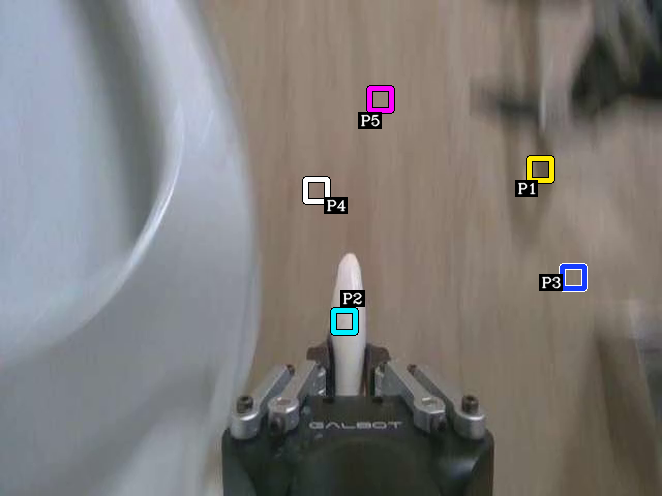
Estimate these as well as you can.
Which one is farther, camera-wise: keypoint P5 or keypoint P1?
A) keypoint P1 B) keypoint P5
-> B)
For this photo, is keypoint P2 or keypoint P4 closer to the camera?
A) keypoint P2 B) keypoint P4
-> A)
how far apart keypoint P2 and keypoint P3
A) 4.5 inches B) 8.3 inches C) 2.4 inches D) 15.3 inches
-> D)
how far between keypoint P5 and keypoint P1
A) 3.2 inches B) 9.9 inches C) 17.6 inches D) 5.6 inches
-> B)
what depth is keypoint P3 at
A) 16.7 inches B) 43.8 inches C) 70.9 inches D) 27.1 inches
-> A)
